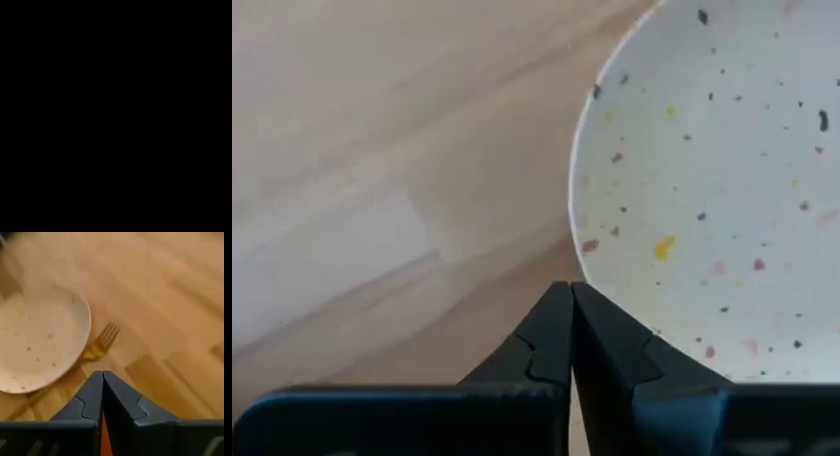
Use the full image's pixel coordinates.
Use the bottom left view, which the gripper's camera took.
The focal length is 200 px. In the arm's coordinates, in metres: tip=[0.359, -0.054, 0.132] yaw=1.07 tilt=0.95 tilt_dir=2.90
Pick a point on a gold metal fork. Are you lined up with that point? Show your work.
Gold metal fork: at (101, 343)
Where the gripper would land if it went straight down: (137, 424)
Offset right in the picture: about -0.037 m
Offset up in the picture: about 0.114 m
Picture right, in the arm's axes = (cos(yaw), sin(yaw)) = (cos(1.07), sin(1.07)) = (0.480, 0.877)
Picture up, in the arm's axes = (-sin(yaw), cos(yaw)) = (-0.877, 0.480)
Move = offset right * picture right + offset up * picture up = -0.037 * (0.480, 0.877) + 0.114 * (-0.877, 0.480) = (-0.118, 0.022) m
Target = tip + move = (0.359, -0.054) + (-0.118, 0.022) = (0.241, -0.032) m
Length of the move = sqrt((-0.118)^2 + 0.022^2) = 0.120 m
Lined up (within 0.02 m)? 0.120 >= 0.02, so no
